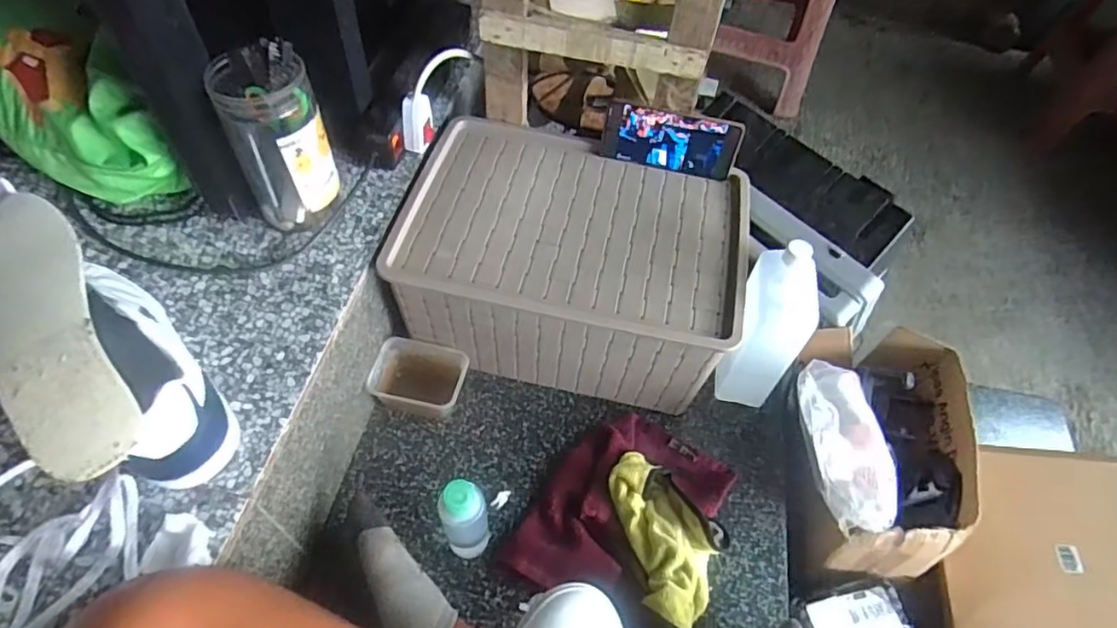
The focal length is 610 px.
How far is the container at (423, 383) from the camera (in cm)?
73.3
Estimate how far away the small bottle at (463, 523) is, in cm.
61.2
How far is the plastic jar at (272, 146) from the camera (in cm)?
62.3
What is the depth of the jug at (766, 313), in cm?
71.6
